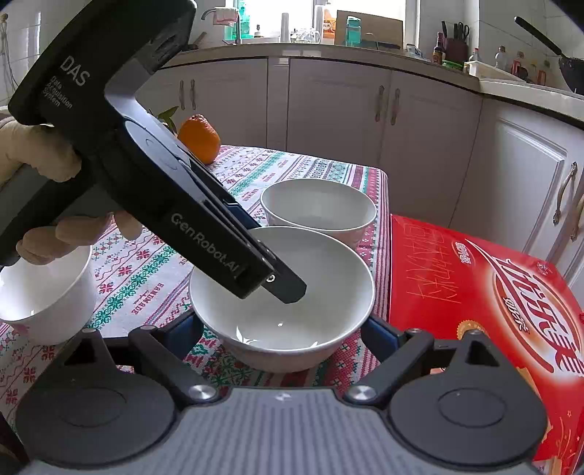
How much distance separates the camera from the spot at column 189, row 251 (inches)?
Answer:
Depth: 3.7 inches.
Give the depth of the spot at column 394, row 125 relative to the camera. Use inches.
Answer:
Looks like 34.6 inches.
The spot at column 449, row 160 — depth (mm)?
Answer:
That's 876 millimeters.
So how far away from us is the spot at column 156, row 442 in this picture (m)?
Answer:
About 0.039 meters.
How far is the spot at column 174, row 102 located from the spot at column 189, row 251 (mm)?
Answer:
Somewhere around 1245 millimeters.
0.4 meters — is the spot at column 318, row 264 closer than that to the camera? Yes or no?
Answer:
yes
